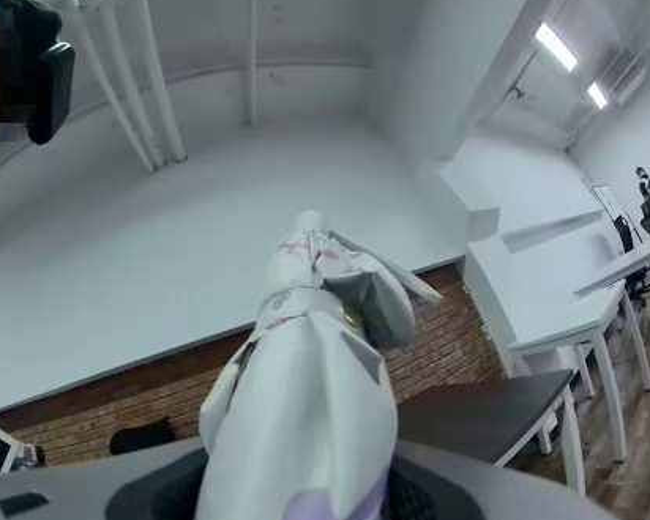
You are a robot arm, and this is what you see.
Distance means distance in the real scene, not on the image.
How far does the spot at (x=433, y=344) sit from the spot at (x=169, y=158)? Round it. They're about 2.3 m apart.
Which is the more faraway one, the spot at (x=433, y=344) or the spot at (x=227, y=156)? The spot at (x=227, y=156) is the farther one.
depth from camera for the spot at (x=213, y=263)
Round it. The spot at (x=213, y=263) sits about 1.2 m away.
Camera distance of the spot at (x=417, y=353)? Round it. It's about 1.3 m away.
